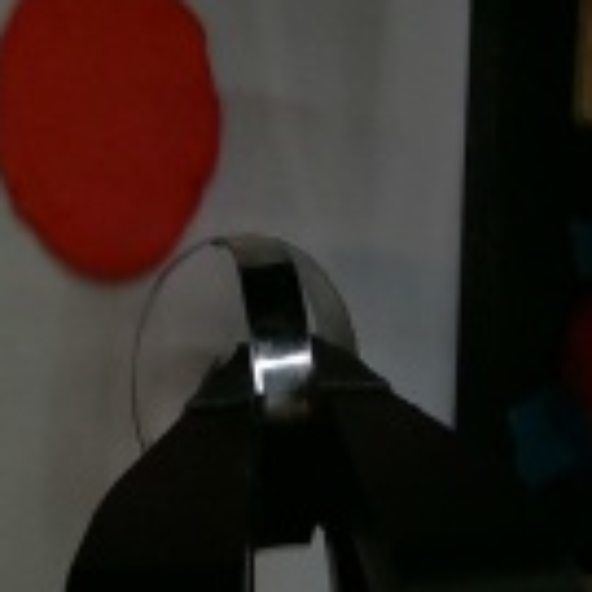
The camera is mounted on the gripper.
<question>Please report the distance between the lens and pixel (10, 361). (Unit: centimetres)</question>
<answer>around 21.5 centimetres</answer>
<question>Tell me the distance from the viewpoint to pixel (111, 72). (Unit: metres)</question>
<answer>around 0.221 metres</answer>
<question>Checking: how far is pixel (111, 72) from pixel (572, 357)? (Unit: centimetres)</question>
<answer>around 17.6 centimetres</answer>
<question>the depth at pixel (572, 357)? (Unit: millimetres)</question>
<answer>around 250 millimetres</answer>
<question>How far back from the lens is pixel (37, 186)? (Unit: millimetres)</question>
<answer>around 216 millimetres</answer>
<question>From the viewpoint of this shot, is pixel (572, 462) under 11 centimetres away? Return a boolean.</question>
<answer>false</answer>
